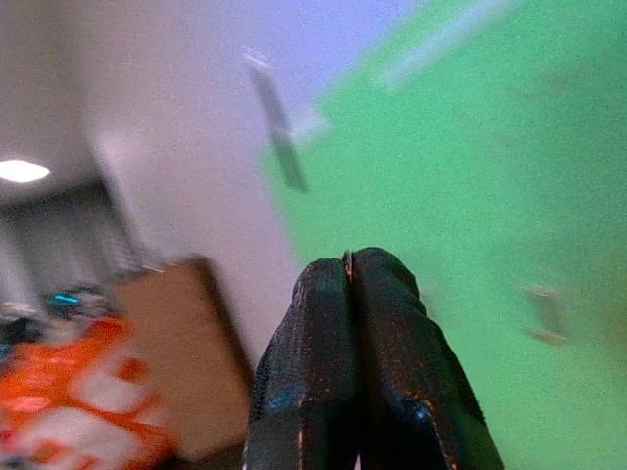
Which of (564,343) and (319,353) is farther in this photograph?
(564,343)

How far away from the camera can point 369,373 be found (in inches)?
2.43

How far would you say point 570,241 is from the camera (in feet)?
0.576

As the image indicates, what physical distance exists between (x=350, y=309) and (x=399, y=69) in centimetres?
19.5

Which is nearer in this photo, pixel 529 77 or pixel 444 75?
pixel 529 77

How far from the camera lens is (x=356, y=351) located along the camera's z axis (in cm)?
6.6

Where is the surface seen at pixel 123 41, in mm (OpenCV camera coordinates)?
(-382, -378, 793)

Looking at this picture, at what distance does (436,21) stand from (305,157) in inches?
7.19

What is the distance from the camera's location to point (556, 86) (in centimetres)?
16.2

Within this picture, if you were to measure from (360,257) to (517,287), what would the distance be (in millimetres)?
151

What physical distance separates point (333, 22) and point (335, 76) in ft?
0.116

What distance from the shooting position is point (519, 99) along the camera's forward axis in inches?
6.95

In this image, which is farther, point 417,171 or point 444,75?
point 417,171

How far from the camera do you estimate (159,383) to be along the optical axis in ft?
2.596

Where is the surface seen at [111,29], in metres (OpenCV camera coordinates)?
(-0.423, -0.416, 0.823)

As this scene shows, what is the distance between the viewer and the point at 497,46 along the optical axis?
177mm

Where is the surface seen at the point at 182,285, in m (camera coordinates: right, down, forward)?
(-0.269, 0.116, 0.811)

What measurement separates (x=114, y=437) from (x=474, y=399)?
3.361ft

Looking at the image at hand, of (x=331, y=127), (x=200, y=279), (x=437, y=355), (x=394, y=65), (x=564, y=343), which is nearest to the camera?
(x=437, y=355)

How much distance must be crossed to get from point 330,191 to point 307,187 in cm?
4.1

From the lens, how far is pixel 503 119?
18.6 cm

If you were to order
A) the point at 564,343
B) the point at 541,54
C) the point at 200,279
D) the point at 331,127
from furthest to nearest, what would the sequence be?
the point at 200,279 > the point at 331,127 > the point at 564,343 > the point at 541,54

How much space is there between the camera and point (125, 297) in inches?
31.18
